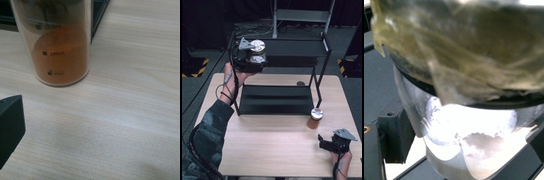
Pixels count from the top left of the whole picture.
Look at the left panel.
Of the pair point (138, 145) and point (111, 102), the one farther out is point (111, 102).
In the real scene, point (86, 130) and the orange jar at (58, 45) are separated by 0.094 meters, point to point.
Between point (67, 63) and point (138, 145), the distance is 0.115 meters.
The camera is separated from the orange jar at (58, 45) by 0.169 meters.
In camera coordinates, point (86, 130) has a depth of 0.171 meters.
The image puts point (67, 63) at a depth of 0.186 meters.
